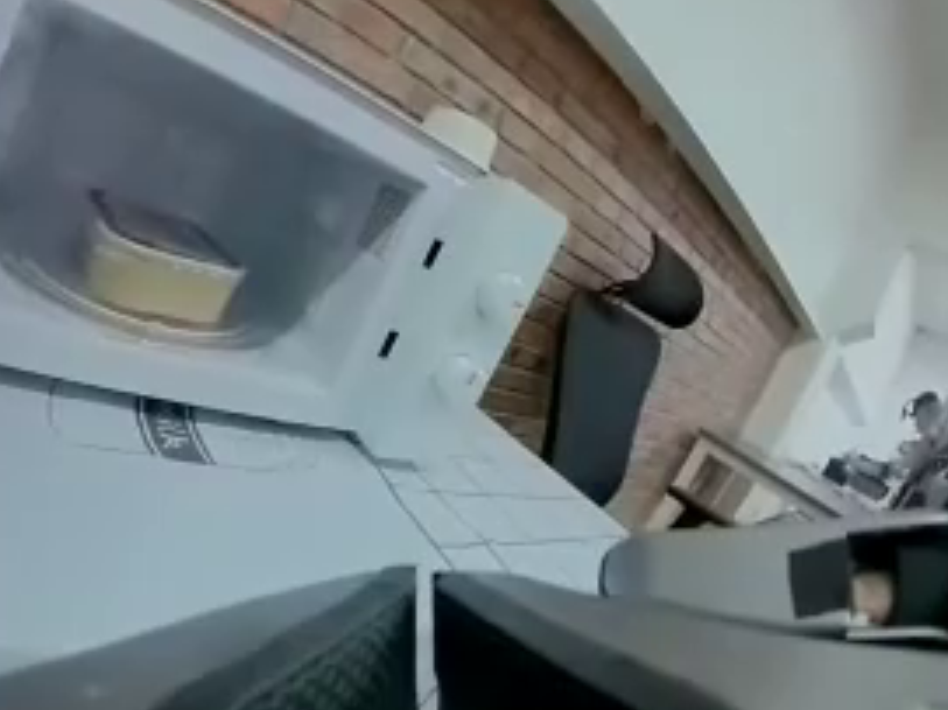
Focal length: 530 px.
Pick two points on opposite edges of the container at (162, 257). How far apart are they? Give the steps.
Actual size ≈ 11.1 cm
Opposite edges: (88, 243), (232, 296)
Size in the image = sqrt((232 - 88)^2 + (296 - 243)^2) = 153 px
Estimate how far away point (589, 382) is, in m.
1.156
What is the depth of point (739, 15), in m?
1.006
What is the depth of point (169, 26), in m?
0.253
